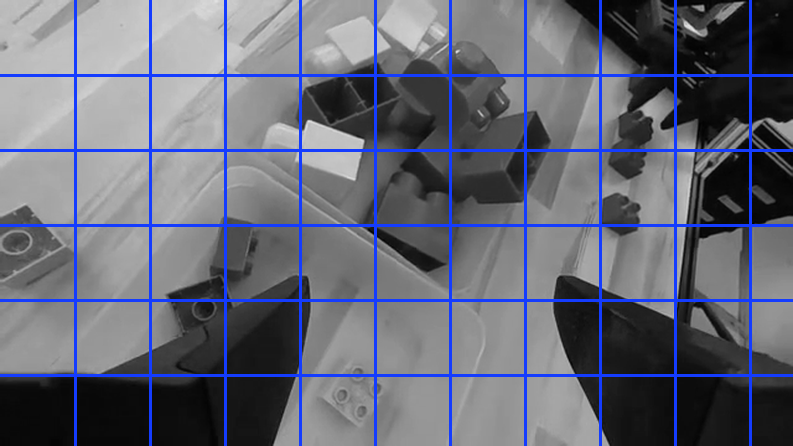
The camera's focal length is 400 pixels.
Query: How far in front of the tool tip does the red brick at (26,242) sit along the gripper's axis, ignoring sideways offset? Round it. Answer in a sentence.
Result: Looking down the gripper's axis, the fingertips are behind the red brick at (26,242) by 10 cm.
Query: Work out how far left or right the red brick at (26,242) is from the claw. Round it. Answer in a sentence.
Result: The off-center distance of the red brick at (26,242) from the gripper centerline is 21 cm left.
